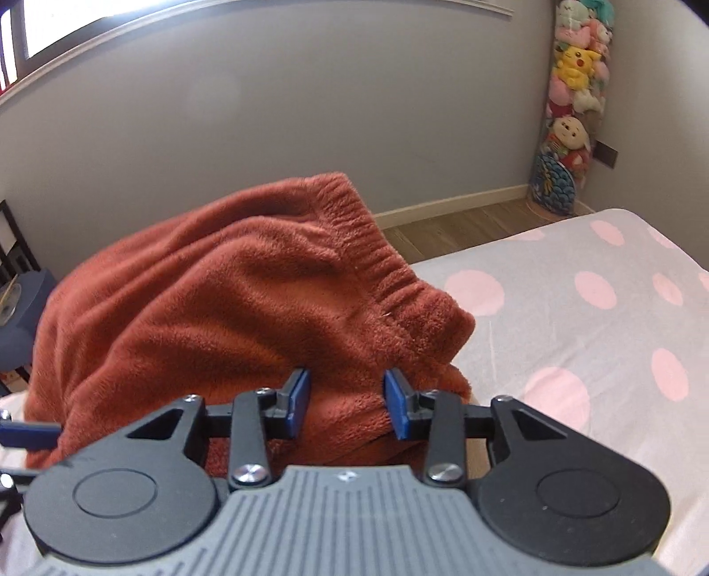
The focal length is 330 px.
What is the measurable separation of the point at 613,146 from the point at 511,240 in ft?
4.152

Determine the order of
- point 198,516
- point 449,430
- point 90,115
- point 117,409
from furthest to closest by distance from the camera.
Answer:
1. point 90,115
2. point 117,409
3. point 449,430
4. point 198,516

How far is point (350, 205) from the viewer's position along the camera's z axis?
0.187m

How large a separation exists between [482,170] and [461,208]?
0.198m

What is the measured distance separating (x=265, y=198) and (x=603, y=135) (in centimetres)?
164.5

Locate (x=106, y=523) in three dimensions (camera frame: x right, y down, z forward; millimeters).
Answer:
(-40, 38, 34)

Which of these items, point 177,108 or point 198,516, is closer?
point 198,516

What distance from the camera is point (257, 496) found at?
0.048m

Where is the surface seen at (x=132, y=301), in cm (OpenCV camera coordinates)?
(-10.5, 0.2, 13.7)

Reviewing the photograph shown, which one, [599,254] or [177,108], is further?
[177,108]

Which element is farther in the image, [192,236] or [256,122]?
[256,122]

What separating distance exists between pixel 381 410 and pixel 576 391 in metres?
0.258

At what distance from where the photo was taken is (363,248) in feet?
0.572

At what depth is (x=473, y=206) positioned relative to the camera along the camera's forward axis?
1365 mm

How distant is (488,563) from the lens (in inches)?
1.29

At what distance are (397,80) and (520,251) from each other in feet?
2.631

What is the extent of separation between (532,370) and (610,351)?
11.8 centimetres

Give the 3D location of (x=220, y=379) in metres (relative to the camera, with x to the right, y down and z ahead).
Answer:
(-0.052, 0.033, 0.125)

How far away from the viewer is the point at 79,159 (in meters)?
0.669

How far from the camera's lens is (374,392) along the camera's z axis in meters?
0.137

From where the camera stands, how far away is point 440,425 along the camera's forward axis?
0.074 meters

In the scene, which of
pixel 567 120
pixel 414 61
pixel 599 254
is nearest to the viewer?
pixel 599 254

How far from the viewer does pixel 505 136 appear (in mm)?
1187
